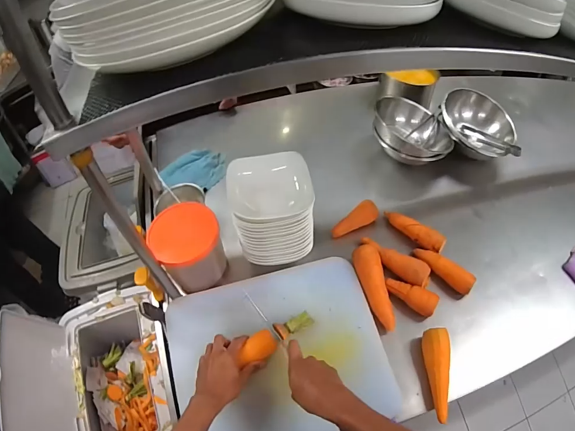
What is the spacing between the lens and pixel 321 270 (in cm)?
72.1

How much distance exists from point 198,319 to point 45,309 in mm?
1633

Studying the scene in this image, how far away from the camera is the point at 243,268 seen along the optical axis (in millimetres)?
791

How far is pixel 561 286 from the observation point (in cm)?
68.4

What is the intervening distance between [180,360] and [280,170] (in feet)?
1.30

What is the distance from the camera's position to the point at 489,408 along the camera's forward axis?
1.20 m

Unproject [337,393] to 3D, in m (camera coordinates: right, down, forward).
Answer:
(0.067, 0.233, 0.430)

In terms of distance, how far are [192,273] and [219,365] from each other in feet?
0.75

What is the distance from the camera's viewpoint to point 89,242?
112.3 centimetres

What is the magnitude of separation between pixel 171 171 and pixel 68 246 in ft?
1.58

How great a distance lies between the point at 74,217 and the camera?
113.1 centimetres

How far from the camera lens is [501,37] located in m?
0.43

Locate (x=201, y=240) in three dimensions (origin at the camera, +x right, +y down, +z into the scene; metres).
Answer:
(-0.155, 0.043, 0.641)

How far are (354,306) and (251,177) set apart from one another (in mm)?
313

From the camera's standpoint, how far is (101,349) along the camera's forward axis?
0.99m

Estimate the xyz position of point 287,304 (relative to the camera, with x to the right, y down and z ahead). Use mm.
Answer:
(0, 167, 666)

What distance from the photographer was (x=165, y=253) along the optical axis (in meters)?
0.64
